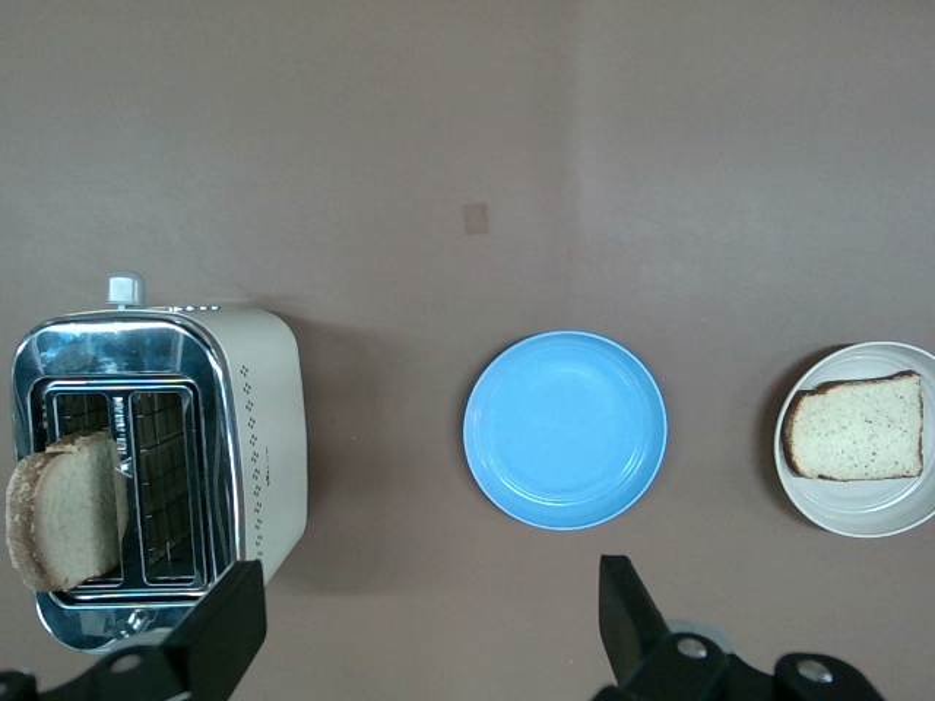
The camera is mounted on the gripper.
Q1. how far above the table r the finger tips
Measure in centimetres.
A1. 40.5cm.

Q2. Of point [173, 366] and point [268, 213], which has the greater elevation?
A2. Point [173, 366].

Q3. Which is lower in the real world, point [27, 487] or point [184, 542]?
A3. Point [184, 542].

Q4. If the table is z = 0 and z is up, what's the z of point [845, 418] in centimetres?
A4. 1.8cm.

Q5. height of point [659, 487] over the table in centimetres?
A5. 0.0cm.

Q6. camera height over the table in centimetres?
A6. 56.3cm.

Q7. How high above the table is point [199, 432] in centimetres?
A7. 17.8cm.

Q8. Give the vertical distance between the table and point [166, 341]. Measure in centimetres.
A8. 18.2cm.

